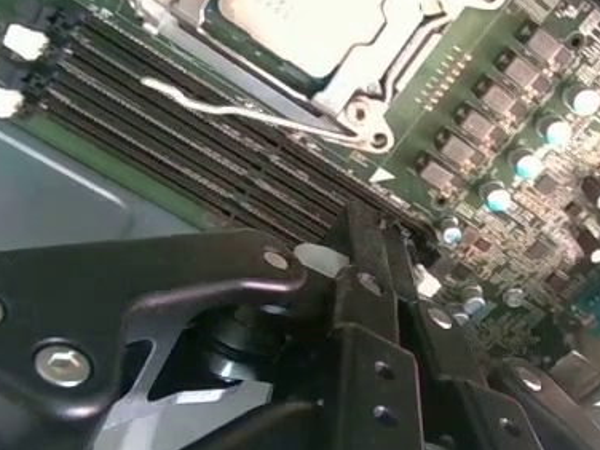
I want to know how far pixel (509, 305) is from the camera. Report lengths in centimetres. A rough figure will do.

I'd say 25 centimeters.

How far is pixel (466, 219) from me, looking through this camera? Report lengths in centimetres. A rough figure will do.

It's roughly 23 centimeters from the lens.

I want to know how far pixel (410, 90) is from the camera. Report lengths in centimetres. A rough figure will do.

Estimated at 21 centimeters.

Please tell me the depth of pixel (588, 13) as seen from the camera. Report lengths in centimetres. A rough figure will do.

That's 20 centimeters.

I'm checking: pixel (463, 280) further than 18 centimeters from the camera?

yes

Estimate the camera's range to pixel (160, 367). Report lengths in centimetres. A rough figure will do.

10 centimeters.

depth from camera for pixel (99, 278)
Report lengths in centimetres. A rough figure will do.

The depth is 9 centimeters.

